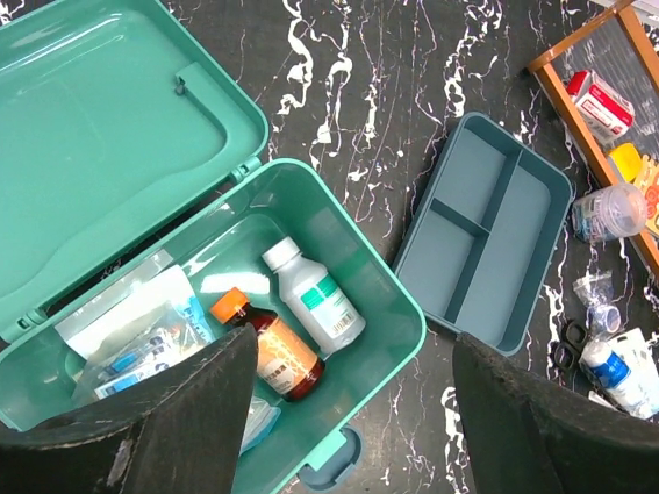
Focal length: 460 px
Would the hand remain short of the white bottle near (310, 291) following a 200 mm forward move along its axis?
No
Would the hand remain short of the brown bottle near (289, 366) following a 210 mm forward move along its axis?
No
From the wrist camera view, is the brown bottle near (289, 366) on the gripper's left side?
Yes
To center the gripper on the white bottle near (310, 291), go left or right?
left
